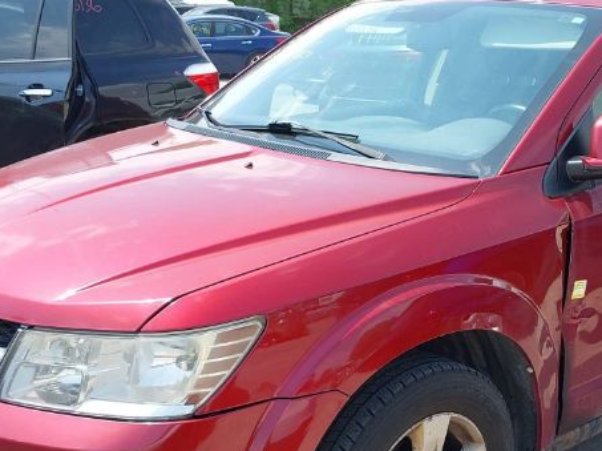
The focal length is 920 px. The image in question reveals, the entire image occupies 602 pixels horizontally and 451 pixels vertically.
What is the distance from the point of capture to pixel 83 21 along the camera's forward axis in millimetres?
6260

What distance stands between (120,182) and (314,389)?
1004mm

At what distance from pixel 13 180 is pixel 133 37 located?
3633mm

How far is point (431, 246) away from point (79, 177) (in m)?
1.17

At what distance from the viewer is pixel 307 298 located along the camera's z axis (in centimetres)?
218

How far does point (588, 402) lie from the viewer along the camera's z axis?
9.77ft

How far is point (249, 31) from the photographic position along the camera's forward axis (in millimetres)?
22520

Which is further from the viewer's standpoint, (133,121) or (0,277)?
(133,121)

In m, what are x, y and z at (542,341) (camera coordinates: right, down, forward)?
(0.73, 0.35, 2.72)

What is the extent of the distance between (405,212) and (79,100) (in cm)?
401

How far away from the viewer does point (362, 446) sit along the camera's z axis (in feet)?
7.46

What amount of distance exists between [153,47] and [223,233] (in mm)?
4456

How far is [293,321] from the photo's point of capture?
7.08 feet

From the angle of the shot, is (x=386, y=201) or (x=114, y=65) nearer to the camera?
(x=386, y=201)

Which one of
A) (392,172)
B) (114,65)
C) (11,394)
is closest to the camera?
(11,394)

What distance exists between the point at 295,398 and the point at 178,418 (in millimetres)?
280

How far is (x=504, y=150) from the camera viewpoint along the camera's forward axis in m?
2.77

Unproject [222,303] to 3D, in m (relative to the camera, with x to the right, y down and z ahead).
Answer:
(-0.17, 0.18, 2.09)

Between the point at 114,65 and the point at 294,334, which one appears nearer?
the point at 294,334

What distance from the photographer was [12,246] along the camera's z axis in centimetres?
244

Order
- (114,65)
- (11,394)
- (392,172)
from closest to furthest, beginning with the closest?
(11,394) → (392,172) → (114,65)

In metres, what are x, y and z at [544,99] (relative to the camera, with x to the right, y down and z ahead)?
(0.77, -0.40, 2.86)

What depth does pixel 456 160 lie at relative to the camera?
9.15ft
